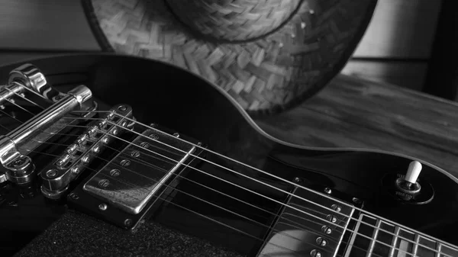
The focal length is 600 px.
true width of the toggle switch at (410,179) (centimeters): 1.6
